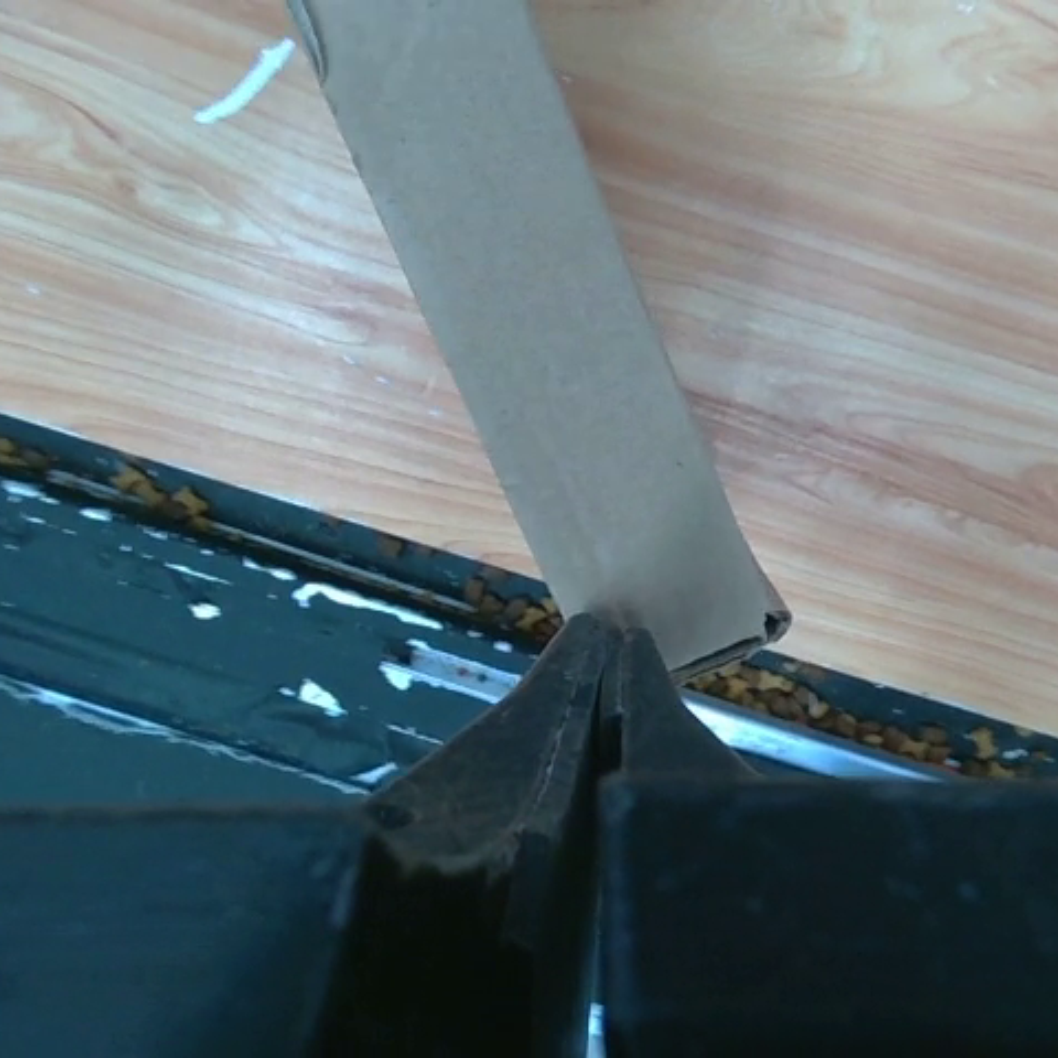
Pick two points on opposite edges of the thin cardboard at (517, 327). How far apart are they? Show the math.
Actual size ~ 3.0 cm
Edges: (446, 358), (633, 278)
Apparent size = sqrt((633 - 446)**2 + (358 - 278)**2) = 203 px
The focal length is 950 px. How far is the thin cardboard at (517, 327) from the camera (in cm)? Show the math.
Distance from the camera = focal length * actual size / apparent size = 950 * 3.0 / 203 = 14.0 cm
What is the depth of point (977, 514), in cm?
28.1
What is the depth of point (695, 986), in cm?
3.0
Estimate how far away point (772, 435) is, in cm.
27.6
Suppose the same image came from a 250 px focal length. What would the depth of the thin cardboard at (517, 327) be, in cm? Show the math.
Distance from the camera = focal length * actual size / apparent size = 250 * 3.0 / 203 = 3.7 cm
